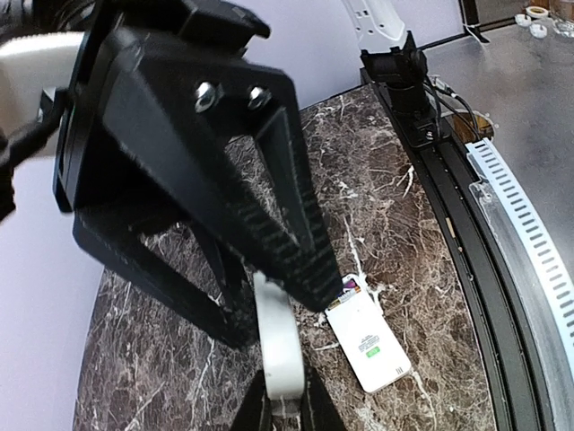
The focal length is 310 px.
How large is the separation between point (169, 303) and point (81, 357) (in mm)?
666

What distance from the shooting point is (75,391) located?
0.490 m

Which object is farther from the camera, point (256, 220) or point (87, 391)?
point (87, 391)

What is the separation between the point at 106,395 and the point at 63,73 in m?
0.569

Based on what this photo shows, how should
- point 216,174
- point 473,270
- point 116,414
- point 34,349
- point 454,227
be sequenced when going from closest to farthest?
point 216,174, point 473,270, point 454,227, point 116,414, point 34,349

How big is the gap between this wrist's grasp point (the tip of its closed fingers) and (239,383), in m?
0.305

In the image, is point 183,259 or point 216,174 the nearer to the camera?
point 216,174

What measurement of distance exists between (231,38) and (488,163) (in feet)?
1.297

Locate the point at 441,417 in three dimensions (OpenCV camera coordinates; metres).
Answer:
(0.158, 0.194, 0.226)

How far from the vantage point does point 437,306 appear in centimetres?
29.5

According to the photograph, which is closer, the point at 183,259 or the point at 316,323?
the point at 316,323

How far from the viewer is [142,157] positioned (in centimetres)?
6.6

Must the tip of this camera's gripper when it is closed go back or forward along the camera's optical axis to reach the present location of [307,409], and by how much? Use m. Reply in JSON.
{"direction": "back", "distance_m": 0.025}

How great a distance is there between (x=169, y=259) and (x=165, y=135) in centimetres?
54.2

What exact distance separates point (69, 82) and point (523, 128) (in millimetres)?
520

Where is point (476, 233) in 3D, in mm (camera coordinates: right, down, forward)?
(234, 20, 315)

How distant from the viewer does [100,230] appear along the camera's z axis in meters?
0.094

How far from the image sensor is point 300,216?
0.294 ft

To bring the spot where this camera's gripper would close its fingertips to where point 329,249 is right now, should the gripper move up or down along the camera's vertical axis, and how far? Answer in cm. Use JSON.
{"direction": "up", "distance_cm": 4.5}

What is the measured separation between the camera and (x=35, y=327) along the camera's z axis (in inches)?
18.57

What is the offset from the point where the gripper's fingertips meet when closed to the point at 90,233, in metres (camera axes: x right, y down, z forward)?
(-0.069, -0.048, 0.001)

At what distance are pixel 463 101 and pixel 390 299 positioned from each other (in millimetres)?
335

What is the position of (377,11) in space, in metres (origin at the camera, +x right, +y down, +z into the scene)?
(0.121, -0.255, 0.310)

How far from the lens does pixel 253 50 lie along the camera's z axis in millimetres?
603

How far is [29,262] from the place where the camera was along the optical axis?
0.510m

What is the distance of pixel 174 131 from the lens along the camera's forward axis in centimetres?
6.1

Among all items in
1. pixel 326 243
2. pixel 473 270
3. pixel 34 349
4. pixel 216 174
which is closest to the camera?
pixel 216 174
